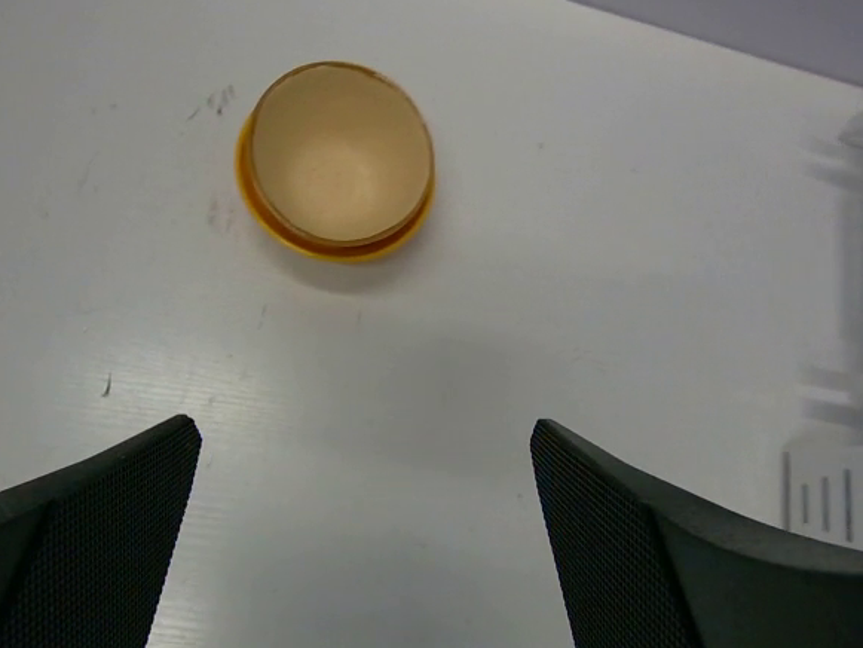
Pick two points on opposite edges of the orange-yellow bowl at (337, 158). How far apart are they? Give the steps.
Actual size ≈ 11.8 cm
Edges: (290, 245), (388, 81)
Size in pixels = √((388 - 290)² + (245 - 81)²) = 191 px
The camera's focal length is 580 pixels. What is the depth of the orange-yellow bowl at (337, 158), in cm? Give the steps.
Depth = focal length · actual size / size in pixels = 580 · 11.8 / 191 = 35.8 cm
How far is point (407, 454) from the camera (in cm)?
38.7
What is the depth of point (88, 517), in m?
0.10
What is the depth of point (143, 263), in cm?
37.7
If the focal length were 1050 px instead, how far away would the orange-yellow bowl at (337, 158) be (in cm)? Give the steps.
Depth = focal length · actual size / size in pixels = 1050 · 11.8 / 191 = 64.9 cm
